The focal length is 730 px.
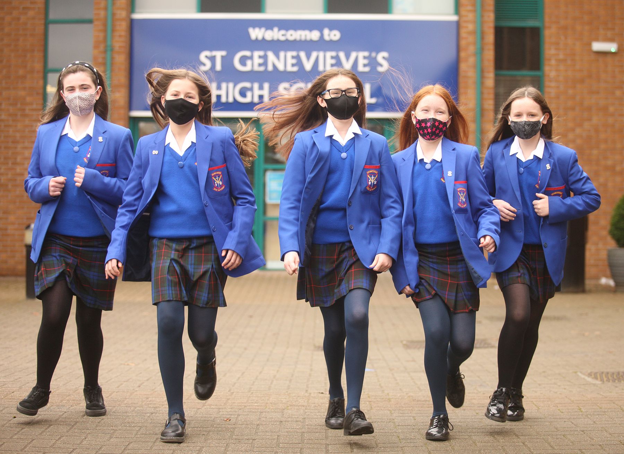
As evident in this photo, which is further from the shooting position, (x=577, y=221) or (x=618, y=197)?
(x=618, y=197)

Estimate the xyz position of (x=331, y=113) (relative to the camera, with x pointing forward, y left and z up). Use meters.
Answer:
(4.32, -0.11, 0.67)

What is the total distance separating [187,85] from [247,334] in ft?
15.5

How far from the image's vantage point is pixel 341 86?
429 cm

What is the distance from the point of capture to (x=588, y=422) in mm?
4508

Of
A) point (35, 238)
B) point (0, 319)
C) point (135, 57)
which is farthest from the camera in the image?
point (135, 57)

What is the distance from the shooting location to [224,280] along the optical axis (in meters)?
4.30

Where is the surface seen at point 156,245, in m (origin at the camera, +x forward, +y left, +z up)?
(4.17, 0.88, -0.11)

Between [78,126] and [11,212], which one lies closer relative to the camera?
[78,126]

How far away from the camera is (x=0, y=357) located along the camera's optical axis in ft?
21.9

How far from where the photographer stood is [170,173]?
4.21 m

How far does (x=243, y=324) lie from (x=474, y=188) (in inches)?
218

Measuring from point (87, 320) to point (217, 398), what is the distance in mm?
1241

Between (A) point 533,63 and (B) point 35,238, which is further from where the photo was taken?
(A) point 533,63

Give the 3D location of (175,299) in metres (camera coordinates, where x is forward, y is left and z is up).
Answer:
(4.00, 0.75, -0.40)

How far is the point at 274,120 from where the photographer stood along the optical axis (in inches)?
187

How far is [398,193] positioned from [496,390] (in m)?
1.32

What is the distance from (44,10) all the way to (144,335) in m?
8.62

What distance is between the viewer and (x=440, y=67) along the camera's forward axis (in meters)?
13.9

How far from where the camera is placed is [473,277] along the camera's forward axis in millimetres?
4066

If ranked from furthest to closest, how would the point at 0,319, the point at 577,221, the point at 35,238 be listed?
the point at 577,221 → the point at 0,319 → the point at 35,238

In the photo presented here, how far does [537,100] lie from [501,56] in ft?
34.5

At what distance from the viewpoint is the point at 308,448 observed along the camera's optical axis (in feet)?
12.7
